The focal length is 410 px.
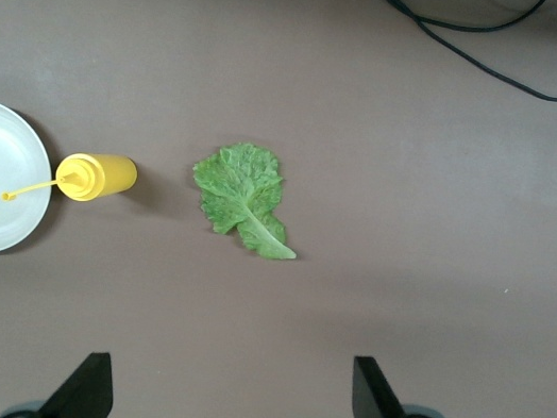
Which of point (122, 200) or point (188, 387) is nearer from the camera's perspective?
point (122, 200)

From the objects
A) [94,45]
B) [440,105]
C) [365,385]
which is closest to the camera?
[365,385]

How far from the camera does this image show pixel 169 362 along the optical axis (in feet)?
1.886

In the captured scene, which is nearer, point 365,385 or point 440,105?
point 365,385

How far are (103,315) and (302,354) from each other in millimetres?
286

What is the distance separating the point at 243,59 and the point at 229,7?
6.7cm

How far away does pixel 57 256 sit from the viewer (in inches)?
21.53

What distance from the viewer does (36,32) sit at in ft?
1.690

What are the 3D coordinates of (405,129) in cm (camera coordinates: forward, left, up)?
(56.5, -17.2, 10.8)

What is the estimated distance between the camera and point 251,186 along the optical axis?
0.537 meters

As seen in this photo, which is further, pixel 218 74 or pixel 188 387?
pixel 188 387

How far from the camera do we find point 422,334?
1.963ft

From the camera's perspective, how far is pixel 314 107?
552mm

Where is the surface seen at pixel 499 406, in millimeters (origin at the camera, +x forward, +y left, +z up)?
(619, -330, -297)

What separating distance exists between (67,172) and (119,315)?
252 millimetres

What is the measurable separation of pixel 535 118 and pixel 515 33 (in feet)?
0.385

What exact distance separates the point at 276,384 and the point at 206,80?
0.435m

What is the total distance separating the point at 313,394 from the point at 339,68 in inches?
18.06

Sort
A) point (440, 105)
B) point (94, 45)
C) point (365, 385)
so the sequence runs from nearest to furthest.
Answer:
point (365, 385) < point (94, 45) < point (440, 105)

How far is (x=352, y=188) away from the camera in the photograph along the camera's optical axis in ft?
1.865

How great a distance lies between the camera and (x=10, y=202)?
52.6cm

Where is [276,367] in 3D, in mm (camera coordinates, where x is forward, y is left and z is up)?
(587, 3, -228)

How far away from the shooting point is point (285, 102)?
0.549 meters
